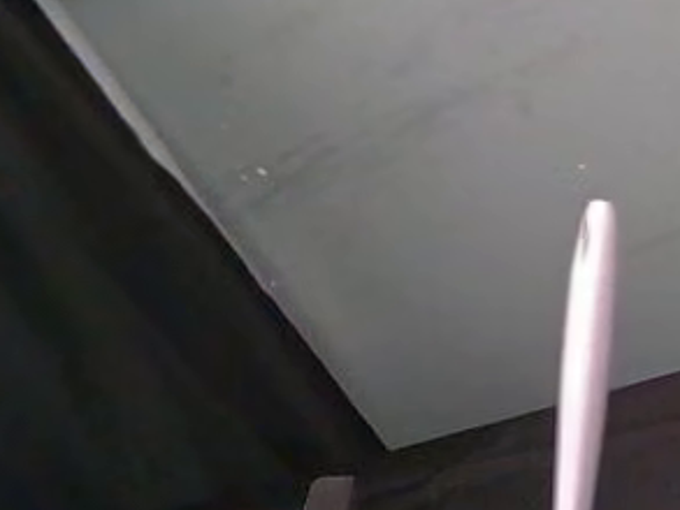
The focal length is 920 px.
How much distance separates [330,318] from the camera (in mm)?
1036

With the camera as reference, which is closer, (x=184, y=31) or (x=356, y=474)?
(x=356, y=474)

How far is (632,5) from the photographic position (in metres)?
0.681

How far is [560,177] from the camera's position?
79.5cm

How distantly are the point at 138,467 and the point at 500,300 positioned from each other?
1.382ft

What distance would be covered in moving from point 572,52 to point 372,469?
36.9 centimetres

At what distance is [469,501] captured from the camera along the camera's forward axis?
49.5 cm

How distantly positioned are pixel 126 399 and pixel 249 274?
18.0 centimetres

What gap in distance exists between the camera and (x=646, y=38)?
0.689m

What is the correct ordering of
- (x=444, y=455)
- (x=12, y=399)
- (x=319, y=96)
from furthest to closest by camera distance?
(x=12, y=399), (x=319, y=96), (x=444, y=455)

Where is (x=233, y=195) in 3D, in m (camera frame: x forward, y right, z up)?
(1.014, -0.112, 0.066)

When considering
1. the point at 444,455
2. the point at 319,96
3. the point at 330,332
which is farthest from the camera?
the point at 330,332

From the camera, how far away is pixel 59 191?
3.258ft

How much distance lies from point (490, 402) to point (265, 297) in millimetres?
268

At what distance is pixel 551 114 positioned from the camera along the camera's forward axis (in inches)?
30.22

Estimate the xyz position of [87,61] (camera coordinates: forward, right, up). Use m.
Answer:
(1.003, -0.265, 0.208)

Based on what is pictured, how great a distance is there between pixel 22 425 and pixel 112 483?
10.9cm

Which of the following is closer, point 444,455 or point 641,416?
point 641,416

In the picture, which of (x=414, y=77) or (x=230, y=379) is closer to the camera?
(x=414, y=77)

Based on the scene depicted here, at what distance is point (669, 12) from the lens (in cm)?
66.9

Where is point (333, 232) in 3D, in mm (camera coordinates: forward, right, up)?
(967, -5, 24)

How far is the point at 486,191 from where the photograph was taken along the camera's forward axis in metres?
0.843

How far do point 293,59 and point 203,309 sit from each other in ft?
0.981
